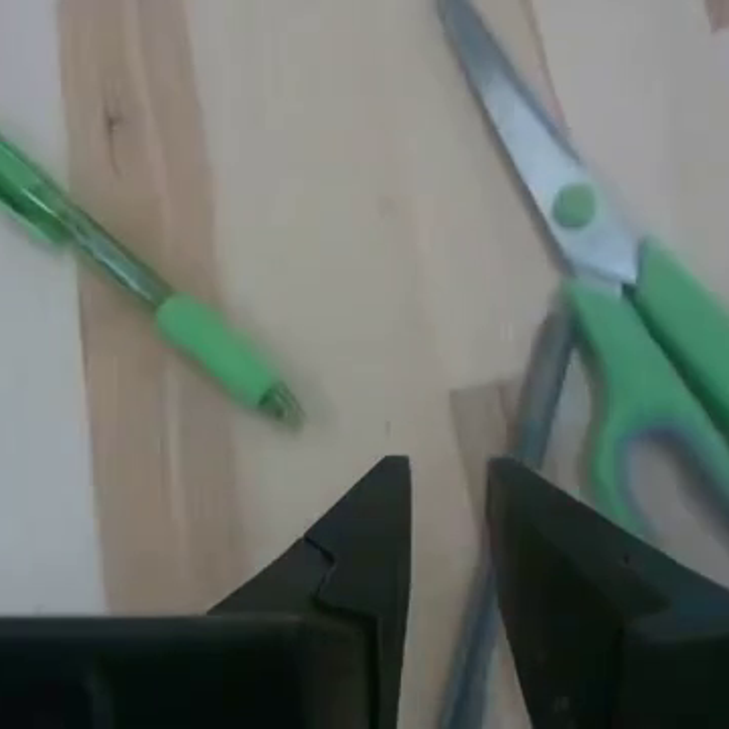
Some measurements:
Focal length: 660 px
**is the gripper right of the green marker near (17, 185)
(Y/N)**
Y

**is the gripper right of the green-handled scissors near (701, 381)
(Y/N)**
N

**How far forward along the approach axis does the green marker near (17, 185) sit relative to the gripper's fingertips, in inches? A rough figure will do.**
3

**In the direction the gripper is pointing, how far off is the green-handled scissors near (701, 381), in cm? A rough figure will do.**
4

